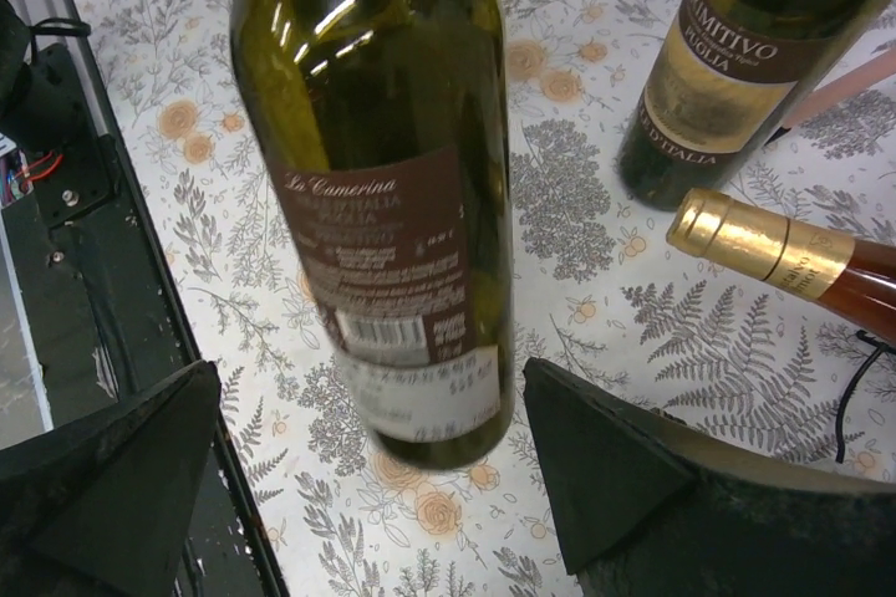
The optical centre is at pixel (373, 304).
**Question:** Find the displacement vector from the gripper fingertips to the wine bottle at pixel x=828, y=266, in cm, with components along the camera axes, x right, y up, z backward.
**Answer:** (18.2, 3.3, -6.3)

